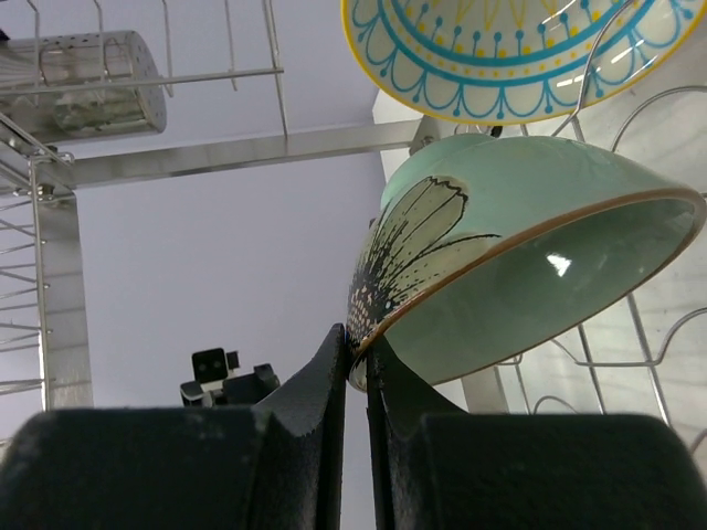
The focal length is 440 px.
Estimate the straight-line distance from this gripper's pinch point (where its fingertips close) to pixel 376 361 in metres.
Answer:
0.041

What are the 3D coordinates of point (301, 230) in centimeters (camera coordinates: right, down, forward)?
(-11.3, -7.7, 80.5)

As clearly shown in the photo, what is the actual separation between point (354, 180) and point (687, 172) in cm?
65.6

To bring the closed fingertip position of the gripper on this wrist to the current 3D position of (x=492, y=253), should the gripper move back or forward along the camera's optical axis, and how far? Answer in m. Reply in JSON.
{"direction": "back", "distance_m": 0.043}

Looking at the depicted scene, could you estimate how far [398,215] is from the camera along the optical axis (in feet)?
0.441

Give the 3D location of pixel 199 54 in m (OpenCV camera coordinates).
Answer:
(-0.210, -0.280, 0.554)

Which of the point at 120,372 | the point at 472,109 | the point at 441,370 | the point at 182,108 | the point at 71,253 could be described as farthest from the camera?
the point at 120,372

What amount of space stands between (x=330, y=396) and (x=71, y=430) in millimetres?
56

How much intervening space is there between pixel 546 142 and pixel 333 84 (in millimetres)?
623

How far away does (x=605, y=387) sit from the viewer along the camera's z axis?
284 mm

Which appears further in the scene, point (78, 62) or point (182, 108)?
point (182, 108)

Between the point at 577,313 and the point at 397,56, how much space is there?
5.43 inches

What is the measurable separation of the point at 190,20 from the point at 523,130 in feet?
1.317

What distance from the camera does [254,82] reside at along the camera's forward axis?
25.19 inches

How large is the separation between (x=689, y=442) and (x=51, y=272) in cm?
40.5

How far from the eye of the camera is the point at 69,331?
0.302m

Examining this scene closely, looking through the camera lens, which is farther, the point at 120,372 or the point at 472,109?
the point at 120,372

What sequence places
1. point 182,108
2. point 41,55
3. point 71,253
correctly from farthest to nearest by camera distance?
point 182,108
point 71,253
point 41,55

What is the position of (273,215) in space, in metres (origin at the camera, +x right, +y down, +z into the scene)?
(-0.164, -0.103, 0.802)

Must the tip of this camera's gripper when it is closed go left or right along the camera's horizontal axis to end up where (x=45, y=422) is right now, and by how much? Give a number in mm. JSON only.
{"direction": "left", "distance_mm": 24}

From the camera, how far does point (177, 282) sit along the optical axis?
2.545 feet

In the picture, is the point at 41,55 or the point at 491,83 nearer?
the point at 491,83

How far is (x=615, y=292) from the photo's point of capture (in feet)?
0.566

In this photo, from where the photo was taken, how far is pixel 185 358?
767 mm

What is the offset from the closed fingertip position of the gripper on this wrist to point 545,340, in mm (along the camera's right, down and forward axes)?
(83, 13, 45)

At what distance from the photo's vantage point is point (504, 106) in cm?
21.0

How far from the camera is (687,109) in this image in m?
0.195
